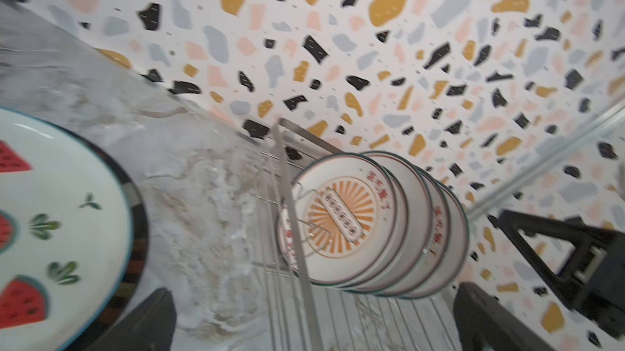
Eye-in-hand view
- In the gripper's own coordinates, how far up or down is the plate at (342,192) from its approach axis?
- Down 16.7 cm.
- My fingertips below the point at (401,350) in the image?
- No.
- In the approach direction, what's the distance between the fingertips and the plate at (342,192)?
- 27.7 cm.
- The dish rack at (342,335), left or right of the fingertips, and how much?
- Right 4.0 cm.
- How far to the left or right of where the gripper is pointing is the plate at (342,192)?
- Right 4.2 cm.
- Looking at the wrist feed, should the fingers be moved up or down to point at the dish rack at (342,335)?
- Down.
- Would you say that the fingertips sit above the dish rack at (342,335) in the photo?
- Yes.
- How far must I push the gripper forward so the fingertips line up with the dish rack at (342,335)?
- 17.7 cm.
